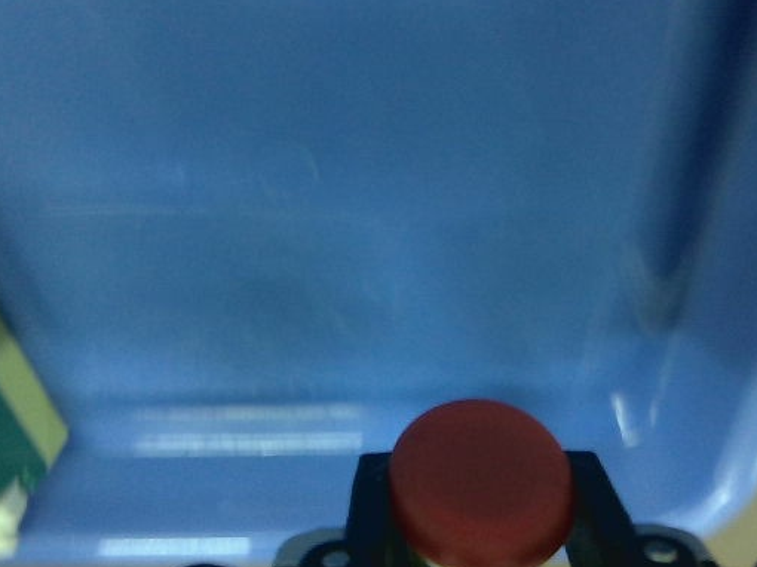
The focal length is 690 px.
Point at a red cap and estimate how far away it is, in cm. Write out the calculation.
Pixel: (480, 474)
Edges: (391, 495), (570, 482)
Apparent size = √((570 - 391)² + (495 - 482)²) = 179 px
Actual size ≈ 3.5 cm
Depth = focal length · actual size / apparent size = 690 · 3.5 / 179 = 13.5 cm
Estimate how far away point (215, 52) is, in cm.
16.0
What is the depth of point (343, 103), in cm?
16.7
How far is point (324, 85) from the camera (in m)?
0.165
